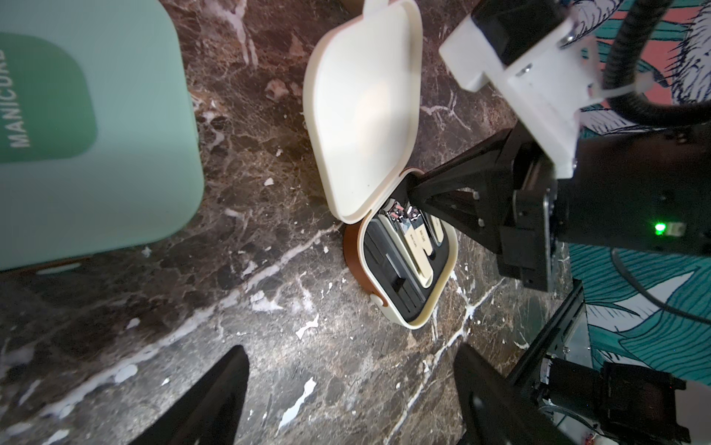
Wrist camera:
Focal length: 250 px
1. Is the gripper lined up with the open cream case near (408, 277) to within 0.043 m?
No.
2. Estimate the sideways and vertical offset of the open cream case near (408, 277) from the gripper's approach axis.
Right: 0.050 m; down: 0.049 m.
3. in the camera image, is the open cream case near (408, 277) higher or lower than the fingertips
Higher.
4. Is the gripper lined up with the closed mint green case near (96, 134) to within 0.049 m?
No.
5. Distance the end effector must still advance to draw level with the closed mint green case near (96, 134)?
Roughly 0.034 m.
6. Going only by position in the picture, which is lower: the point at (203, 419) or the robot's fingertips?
The point at (203, 419).
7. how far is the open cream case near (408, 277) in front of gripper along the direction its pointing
Roughly 0.102 m.
